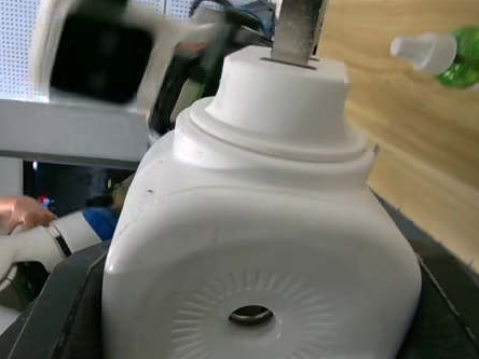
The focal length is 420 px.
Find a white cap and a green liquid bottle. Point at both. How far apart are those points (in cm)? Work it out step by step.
White cap: at (433, 52), depth ≈ 30.1 cm
Green liquid bottle: at (466, 58), depth ≈ 30.4 cm
Gap across the image ≈ 2.7 cm
Depth gap = 30.4 - 30.1 = 0.3 cm
Straight-line distance = √(gap across the image² + depth gap²) = √(2.7² + 0.3²) = 2.7 cm
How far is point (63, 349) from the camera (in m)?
0.060
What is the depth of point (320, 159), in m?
0.068
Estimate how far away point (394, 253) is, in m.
0.068
